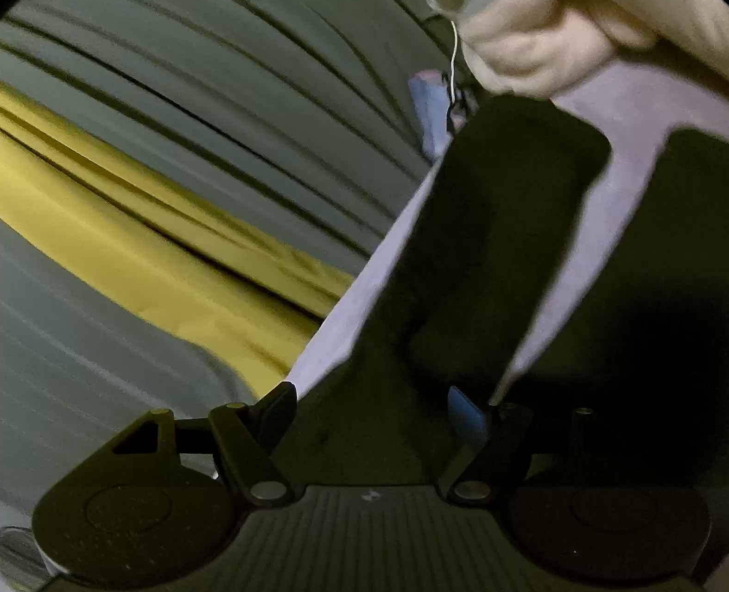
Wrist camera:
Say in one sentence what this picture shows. A tilted, dim view past a black gripper shows dark fabric lying on a pale lilac surface, with grey and yellow curtain-like cloth behind it.
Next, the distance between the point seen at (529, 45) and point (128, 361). About 113.9 cm.
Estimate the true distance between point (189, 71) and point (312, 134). About 40.2 cm.
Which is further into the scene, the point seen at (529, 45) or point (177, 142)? Point (177, 142).
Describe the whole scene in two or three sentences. Dark, nearly black cloth is spread over a pale lilac surface that looks like a bed, with a soft cream-coloured item at the top right. Behind it, folds of grey fabric with a bright yellow band hang like curtains, appearing slanted because the camera is tilted. The black jaws of a gripper fill the bottom of the view.
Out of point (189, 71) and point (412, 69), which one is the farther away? Point (412, 69).
